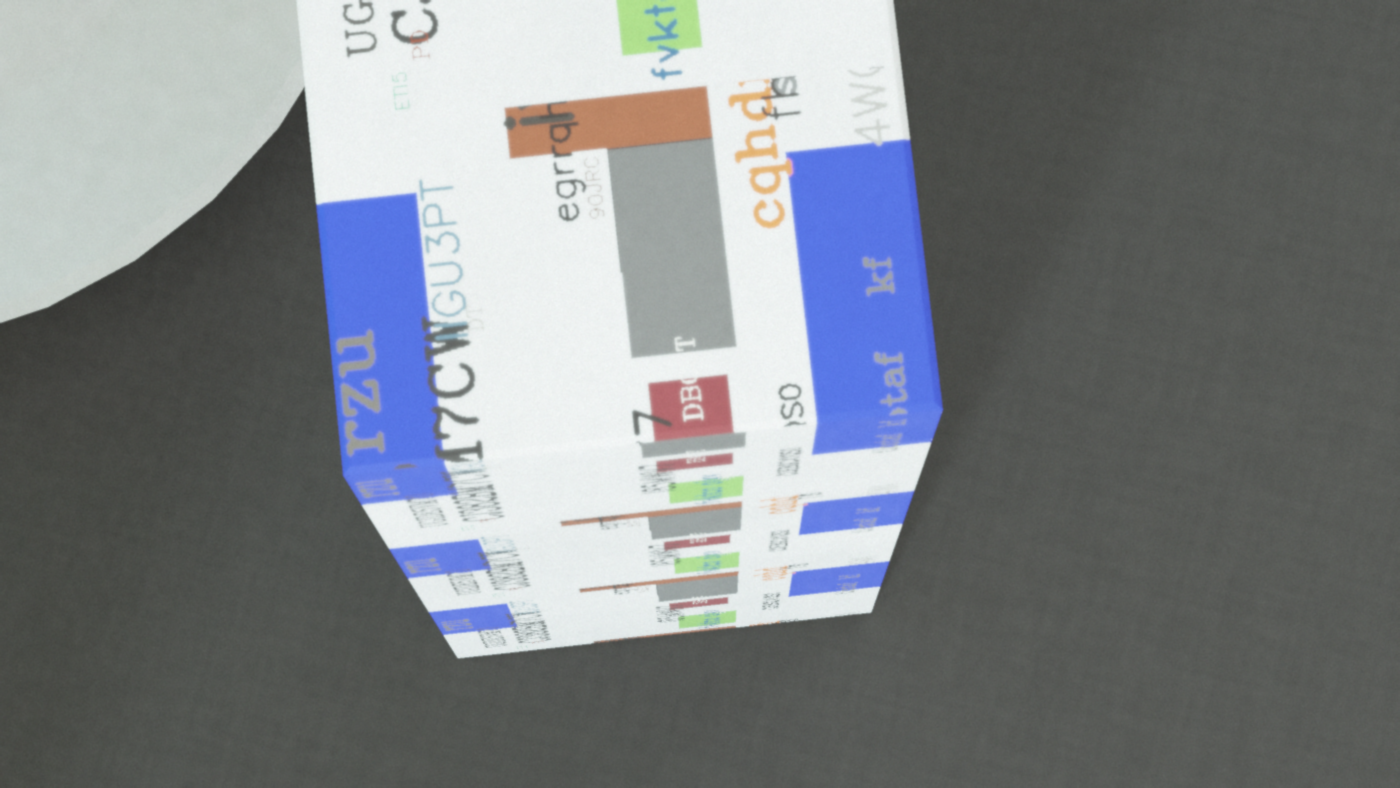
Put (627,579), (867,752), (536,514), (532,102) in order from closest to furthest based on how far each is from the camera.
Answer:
(532,102), (536,514), (627,579), (867,752)

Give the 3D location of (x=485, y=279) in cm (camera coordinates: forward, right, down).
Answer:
(47.6, -2.4, -1.3)

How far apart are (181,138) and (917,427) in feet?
0.746

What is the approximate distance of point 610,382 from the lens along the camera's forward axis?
0.475 m

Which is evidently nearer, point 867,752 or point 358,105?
point 358,105

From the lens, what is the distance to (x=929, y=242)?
2.290 ft

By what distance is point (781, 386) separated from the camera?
1.556 ft

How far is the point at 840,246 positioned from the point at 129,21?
25.0cm

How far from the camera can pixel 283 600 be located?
0.689m

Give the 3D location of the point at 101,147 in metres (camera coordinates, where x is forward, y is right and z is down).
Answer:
(0.688, -0.096, -0.040)

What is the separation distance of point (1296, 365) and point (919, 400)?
0.232 metres

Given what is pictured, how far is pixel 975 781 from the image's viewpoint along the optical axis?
68.4cm

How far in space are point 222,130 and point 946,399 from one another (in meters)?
0.124

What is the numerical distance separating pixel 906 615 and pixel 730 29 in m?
0.224

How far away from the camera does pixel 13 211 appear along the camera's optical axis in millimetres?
685

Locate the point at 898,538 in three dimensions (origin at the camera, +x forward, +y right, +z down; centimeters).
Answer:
(69.1, 3.2, 2.3)

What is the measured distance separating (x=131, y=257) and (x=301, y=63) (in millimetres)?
41

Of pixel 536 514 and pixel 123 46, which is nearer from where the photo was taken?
pixel 536 514

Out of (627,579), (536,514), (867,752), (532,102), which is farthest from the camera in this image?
(867,752)

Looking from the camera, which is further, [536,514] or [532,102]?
[536,514]

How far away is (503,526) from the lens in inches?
20.95

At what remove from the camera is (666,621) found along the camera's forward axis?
2.188 ft

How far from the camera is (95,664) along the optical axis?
27.08 inches
